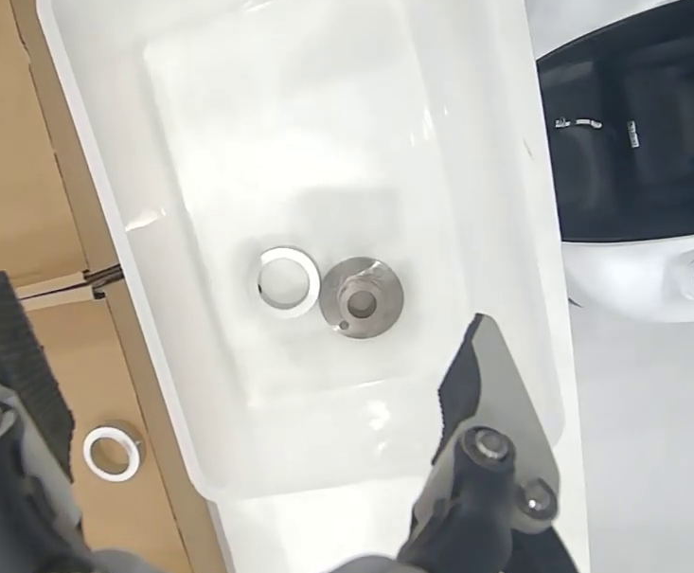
Input: Give me the range from the camera to the flanged hub seen at (364, 299).
1: 6.6 inches
2: 12.2 inches
Output: 2
Input: Quick check: how far is the flanged hub seen at (364, 299) from the spot at pixel (639, 561)?
1: 54.5 inches
2: 99.8 inches
Output: 1
Input: Estimate how far from the lens the spot at pixel (242, 250) is.
1: 22.9 inches
2: 41.7 inches
3: 12.5 inches
Output: 3
Input: Looking at this photo, what's the depth of the spot at pixel (609, 155)?
1: 4.2 inches
2: 8.2 inches
3: 16.0 inches
4: 31.0 inches
Output: 4
Input: Straight-line distance, the spot at pixel (242, 250) to the spot at pixel (182, 539)?
1: 5.1 inches
2: 8.5 inches
Output: 2
Input: I want to know how far the spot at pixel (182, 539) is from the camera.
1: 6.3 inches
2: 12.0 inches
Output: 2
